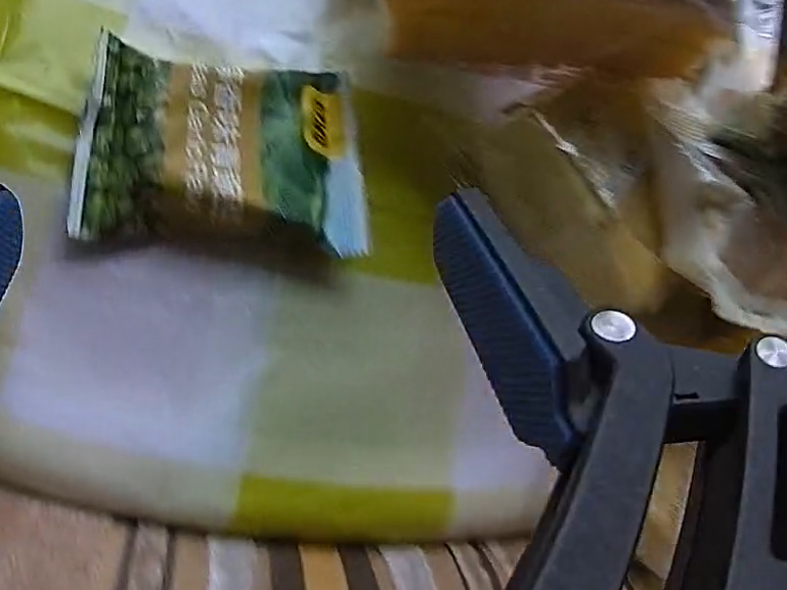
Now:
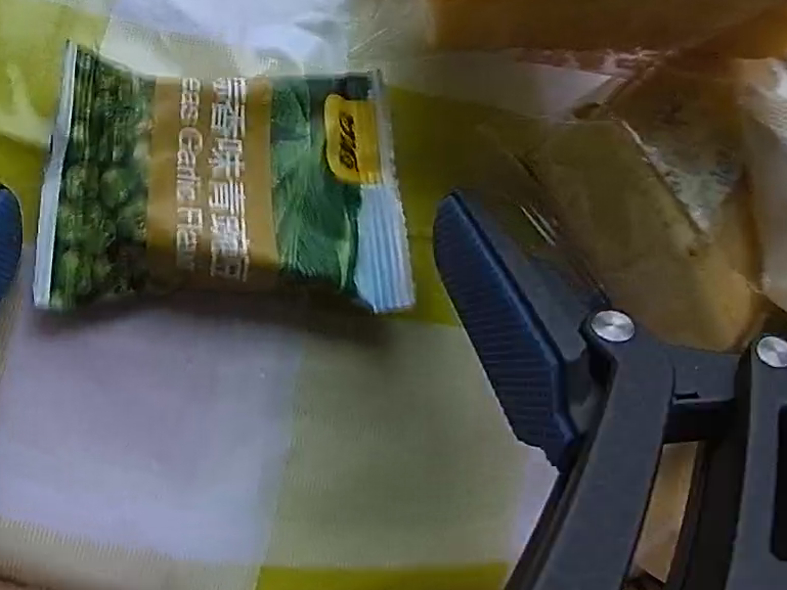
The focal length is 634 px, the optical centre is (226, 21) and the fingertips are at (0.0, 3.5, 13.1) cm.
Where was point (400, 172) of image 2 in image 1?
[361, 149]
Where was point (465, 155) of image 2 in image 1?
[415, 141]
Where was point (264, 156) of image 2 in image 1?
[255, 128]
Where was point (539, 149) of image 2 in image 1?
[474, 139]
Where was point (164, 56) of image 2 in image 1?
[174, 47]
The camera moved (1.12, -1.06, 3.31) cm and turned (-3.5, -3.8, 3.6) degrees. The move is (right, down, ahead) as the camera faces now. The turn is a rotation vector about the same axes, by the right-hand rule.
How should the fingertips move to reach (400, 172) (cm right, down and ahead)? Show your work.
In image 1: (361, 149)
Lens distortion: small
Corrected for the turn = (361, 149) rotated by (3.5, 3.8, -3.6) degrees = (411, 101)
Parallax in y = 101 − 172 = -71 px
Pixels from centre = 101 − 21 = 80 px
Depth = (focal length × move down − pixels from centre × move ahead) ÷ parallax = (634 × (-1.06) − 80 × 3.31) ÷ (-71) = (-672.04 − 264.8) ÷ (-71) = -936.84 ÷ (-71) = 13.2 cm
Right of the camera ≈ 3.8 cm
Down from the camera ≈ 3.3 cm
From the fingertips = (right, down, depth) − fingertips = (3.8, 3.3, 13.2) − (0.0, 3.5, 13.1) = (3.8, -0.2, 0.1) cm
Between the fingers? maybe
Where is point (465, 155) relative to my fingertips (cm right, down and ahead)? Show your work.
In image 1: (415, 141)
Lens distortion: noticeable, but triangulation still works here
Corrected for the turn = (415, 141) rotated by (3.5, 3.8, -3.6) degrees = (466, 90)
Parallax in y = 90 − 155 = -65 px
Pixels from centre = 90 − 21 = 69 px
Depth = (focal length × move down − pixels from centre × move ahead) ÷ parallax = (634 × (-1.06) − 69 × 3.31) ÷ (-65) = (-672.04 − 228.39) ÷ (-65) = -900.43 ÷ (-65) = 13.9 cm
Right of the camera ≈ 5.6 cm
Down from the camera ≈ 3.1 cm
From the fingertips = (right, down, depth) − fingertips = (5.6, 3.1, 13.9) − (0.0, 3.5, 13.1) = (5.6, -0.4, 0.8) cm
Between the fingers? no
